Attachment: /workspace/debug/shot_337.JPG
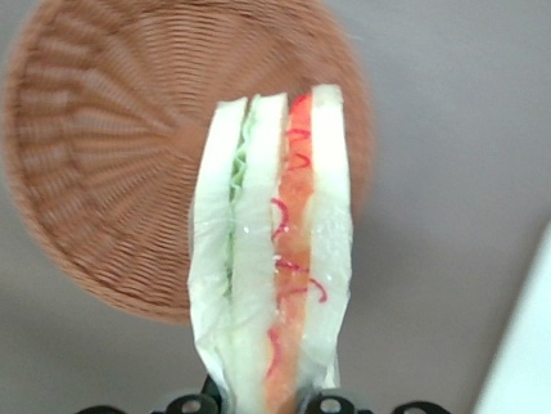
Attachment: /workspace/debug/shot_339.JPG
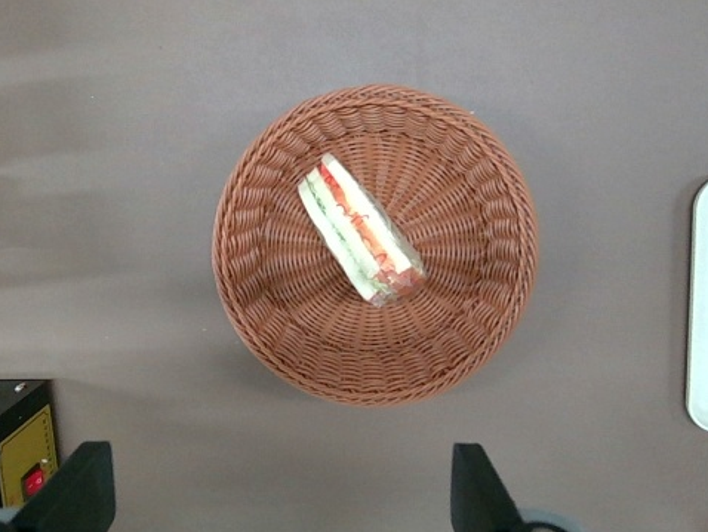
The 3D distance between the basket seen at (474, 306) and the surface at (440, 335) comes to 45 millimeters.
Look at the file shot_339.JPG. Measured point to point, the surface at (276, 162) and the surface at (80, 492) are 430 millimeters apart.
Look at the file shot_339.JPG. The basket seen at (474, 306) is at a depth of 564 millimeters.
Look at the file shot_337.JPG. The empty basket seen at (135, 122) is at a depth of 435 millimeters.
